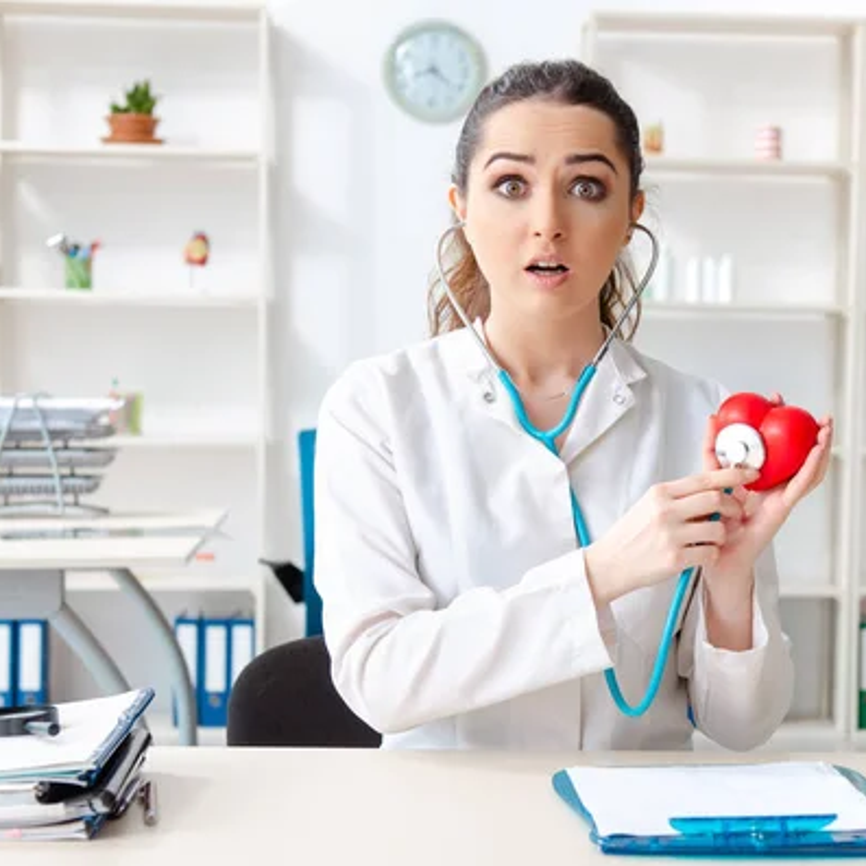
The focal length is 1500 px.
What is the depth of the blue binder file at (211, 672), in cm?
432.8
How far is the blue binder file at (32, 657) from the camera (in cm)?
425.8
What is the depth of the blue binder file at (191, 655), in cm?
434.4
